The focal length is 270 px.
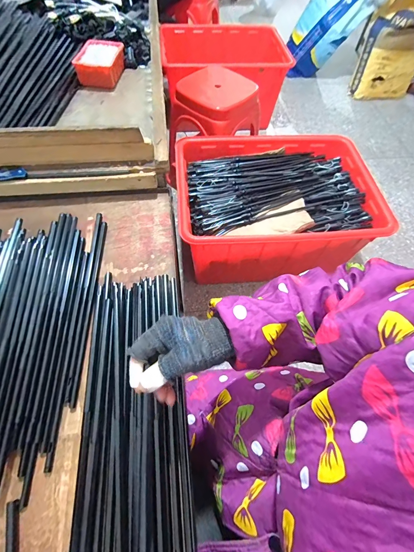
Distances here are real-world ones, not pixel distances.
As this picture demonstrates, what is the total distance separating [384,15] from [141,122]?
2044mm

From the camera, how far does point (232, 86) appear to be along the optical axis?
1.118 m

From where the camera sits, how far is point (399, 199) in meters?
1.478

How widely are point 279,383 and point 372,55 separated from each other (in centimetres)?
226.8

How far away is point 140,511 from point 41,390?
202mm

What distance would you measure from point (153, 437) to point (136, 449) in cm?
2.4

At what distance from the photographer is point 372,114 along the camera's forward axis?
5.981 feet

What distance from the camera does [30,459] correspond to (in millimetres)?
346

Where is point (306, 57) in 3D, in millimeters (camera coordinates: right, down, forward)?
(715, -1564, 1929)

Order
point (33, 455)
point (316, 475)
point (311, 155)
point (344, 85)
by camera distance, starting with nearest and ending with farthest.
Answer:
1. point (316, 475)
2. point (33, 455)
3. point (311, 155)
4. point (344, 85)

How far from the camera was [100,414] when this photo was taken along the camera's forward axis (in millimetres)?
369

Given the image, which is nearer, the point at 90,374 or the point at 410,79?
the point at 90,374

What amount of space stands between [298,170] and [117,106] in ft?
2.310

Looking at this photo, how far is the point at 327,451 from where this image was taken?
0.223 m

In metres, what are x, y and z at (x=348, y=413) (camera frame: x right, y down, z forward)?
(0.115, 0.111, 0.219)

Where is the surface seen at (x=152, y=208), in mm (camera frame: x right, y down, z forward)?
(-115, -142, 567)

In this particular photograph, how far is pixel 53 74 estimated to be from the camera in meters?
0.693

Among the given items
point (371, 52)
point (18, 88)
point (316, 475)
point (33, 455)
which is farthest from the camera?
point (371, 52)

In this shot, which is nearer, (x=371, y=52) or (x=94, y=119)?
(x=94, y=119)

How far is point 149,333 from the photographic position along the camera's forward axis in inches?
12.04

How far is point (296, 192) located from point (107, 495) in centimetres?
101.1

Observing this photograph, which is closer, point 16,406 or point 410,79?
point 16,406

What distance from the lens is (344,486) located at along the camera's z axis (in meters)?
0.194
